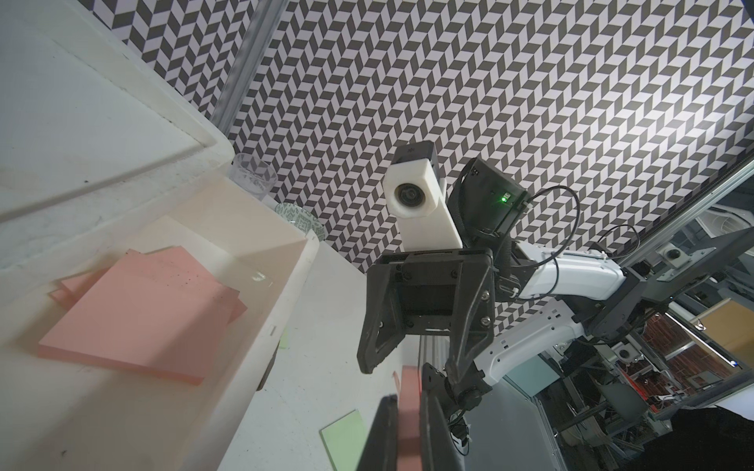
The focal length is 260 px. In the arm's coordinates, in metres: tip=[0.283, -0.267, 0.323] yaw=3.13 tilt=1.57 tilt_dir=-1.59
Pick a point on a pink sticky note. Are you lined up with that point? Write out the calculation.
Pink sticky note: pixel (147, 321)
Going straight down, the gripper lands at: (401, 403)
Offset right in the image: about -0.116 m
Offset up in the image: about 0.078 m
Image right, in the arm's axes = (cos(yaw), sin(yaw)) = (cos(3.13), sin(3.13)) = (-1.000, 0.012)
Image up, in the arm's axes = (-sin(yaw), cos(yaw)) = (-0.012, -1.000)
Move = offset right * image right + offset up * image up = -0.116 * (-1.000, 0.012) + 0.078 * (-0.012, -1.000) = (0.115, -0.079) m
Goal = tip + move = (0.283, -0.267) + (0.115, -0.079) = (0.398, -0.346) m
Distance to move = sqrt(0.115^2 + (-0.079)^2) = 0.140 m
Lined up (within 0.02 m)? 0.140 >= 0.02, so no
